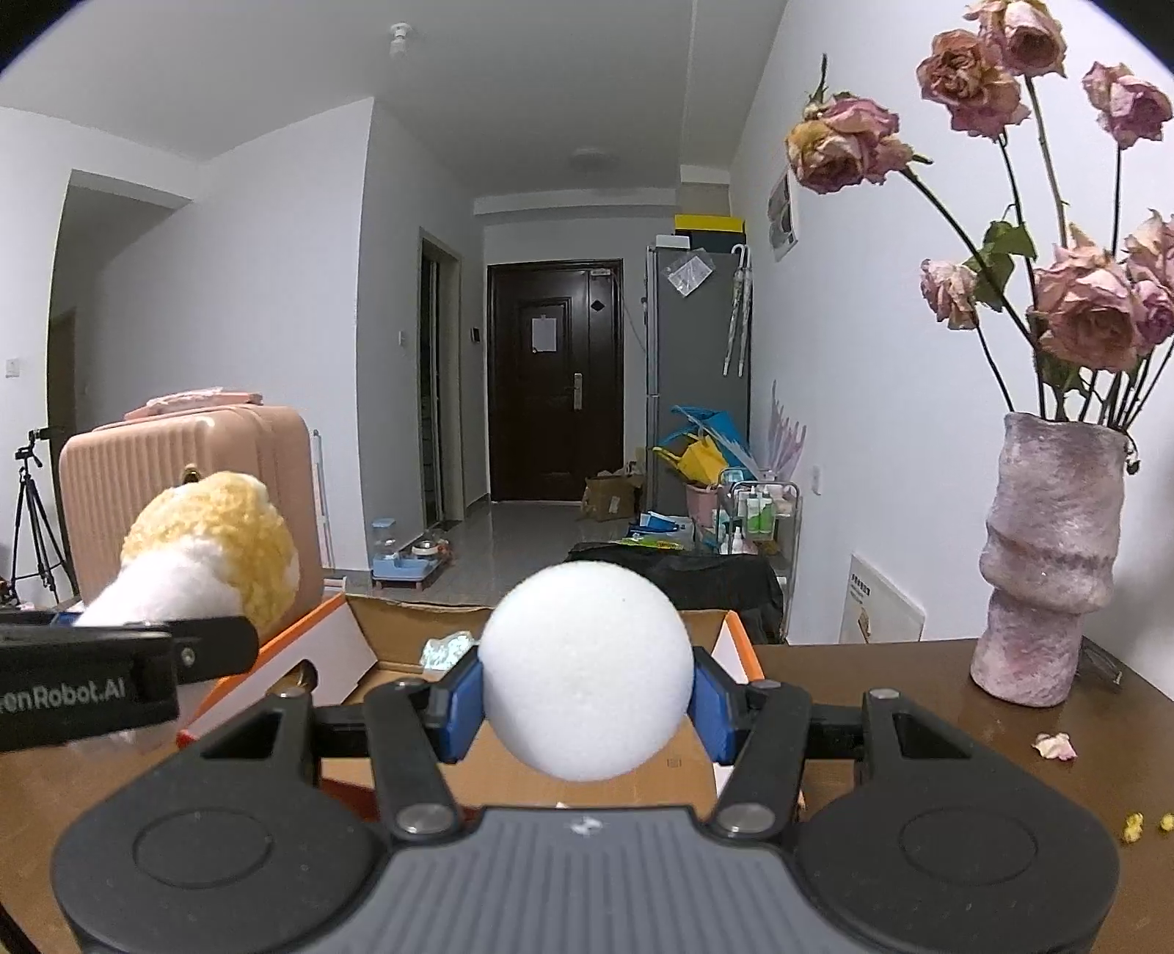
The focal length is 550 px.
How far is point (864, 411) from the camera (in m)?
1.250
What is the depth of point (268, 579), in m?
0.159
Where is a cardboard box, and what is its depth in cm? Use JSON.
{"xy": [412, 630], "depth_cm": 43.5}
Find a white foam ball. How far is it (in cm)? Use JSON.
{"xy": [587, 668], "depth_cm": 11.9}
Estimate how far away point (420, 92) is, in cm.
214.4
